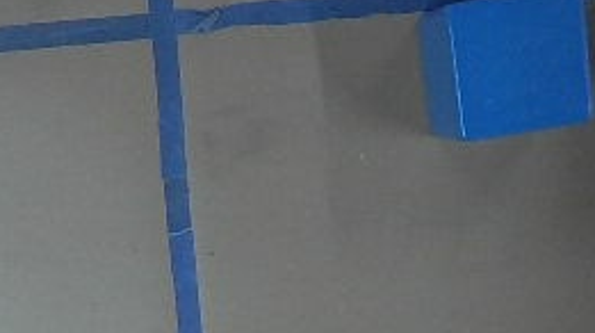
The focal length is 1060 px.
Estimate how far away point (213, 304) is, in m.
0.449
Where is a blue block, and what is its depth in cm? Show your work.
Location: (507, 65)
Edge pixels: (426, 76), (586, 53)
Apparent size = √((586 − 426)² + (76 − 53)²) = 162 px
True size ≈ 5.9 cm
Distance from the camera = focal length × true size / apparent size = 1060 × 5.9 / 162 = 38.6 cm
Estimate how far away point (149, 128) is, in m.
0.434
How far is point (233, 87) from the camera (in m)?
0.431
